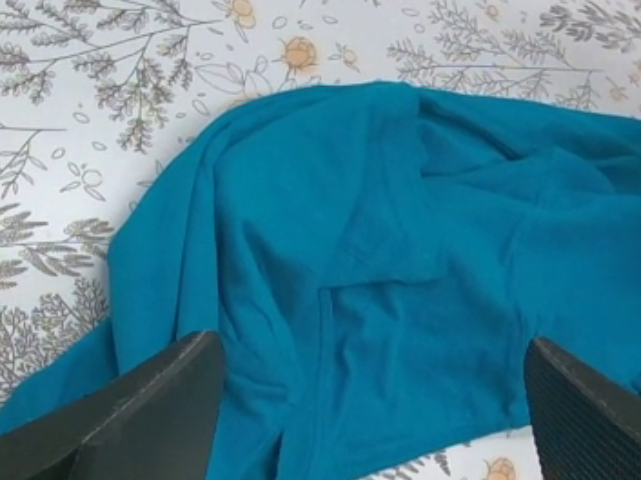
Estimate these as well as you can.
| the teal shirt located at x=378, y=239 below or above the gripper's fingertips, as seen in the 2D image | Above. |
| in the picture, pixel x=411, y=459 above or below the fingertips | Below. |
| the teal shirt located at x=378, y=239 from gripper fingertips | 0.202m. |
